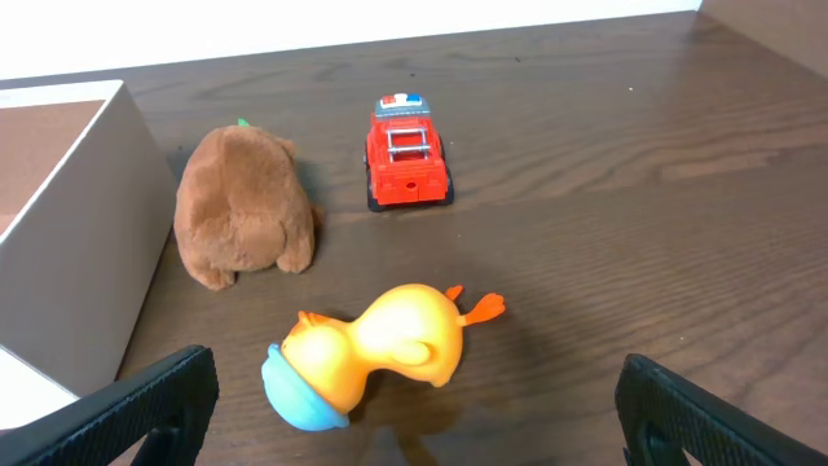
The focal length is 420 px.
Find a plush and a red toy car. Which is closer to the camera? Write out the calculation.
Plush: at (249, 218), depth ≈ 25.0 cm
Red toy car: at (409, 175), depth ≈ 28.9 cm
Comparison: 25.0 < 28.9
Closer: plush
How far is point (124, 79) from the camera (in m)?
0.510
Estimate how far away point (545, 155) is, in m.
0.376
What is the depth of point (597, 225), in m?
0.313
